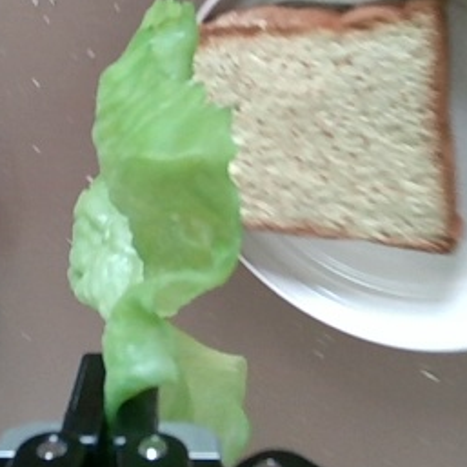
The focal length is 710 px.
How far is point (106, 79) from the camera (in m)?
0.158
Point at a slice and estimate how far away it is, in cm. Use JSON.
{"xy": [337, 93], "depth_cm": 29.5}
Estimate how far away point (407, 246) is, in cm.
31.4
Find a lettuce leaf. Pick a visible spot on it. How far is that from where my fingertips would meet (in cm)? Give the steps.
Where the fingertips would meet: pixel (124, 397), depth ~ 16.4 cm
Lettuce leaf: pixel (155, 220), depth ~ 15.3 cm
Forward = object depth - fingertip depth = 15.3 - 16.4 = -1.1 cm
Right of the fingertips ~ 0.8 cm
Down from the fingertips ~ -4.3 cm
Straight-line distance = sqrt(forward**2 + right**2 + down**2) = sqrt((-1.1)**2 + 0.8**2 + (-4.3)**2) = 4.5 cm
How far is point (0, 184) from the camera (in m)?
0.552
